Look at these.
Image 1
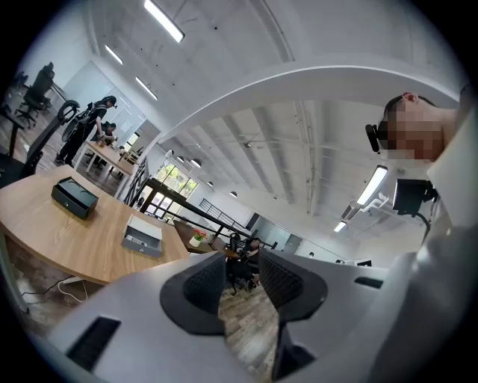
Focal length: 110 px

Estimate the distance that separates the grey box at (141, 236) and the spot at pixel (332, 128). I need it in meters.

3.10 m

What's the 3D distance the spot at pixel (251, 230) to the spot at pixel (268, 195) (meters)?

2.33 m

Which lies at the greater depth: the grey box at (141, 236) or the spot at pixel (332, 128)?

the spot at pixel (332, 128)

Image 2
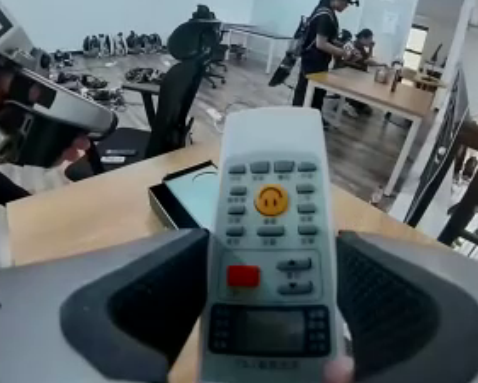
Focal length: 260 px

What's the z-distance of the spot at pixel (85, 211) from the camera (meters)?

0.60 m

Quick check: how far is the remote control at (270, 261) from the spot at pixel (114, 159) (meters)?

1.33 m

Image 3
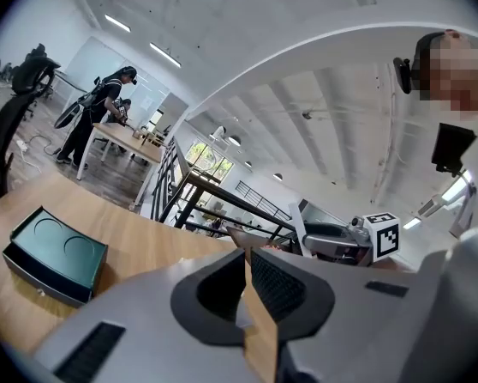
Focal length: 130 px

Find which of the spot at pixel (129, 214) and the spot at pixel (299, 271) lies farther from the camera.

the spot at pixel (129, 214)

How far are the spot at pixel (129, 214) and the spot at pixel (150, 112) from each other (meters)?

4.96 m

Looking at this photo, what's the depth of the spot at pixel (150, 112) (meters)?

3.65 m

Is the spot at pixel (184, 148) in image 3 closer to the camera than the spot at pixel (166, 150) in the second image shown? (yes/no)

no

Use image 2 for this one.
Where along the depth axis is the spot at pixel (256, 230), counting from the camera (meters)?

0.11 m

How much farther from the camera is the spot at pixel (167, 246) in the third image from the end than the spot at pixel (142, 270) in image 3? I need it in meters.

0.37 m

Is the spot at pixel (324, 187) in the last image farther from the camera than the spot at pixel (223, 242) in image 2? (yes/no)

yes

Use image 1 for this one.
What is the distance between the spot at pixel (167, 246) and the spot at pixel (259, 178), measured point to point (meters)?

5.29 m

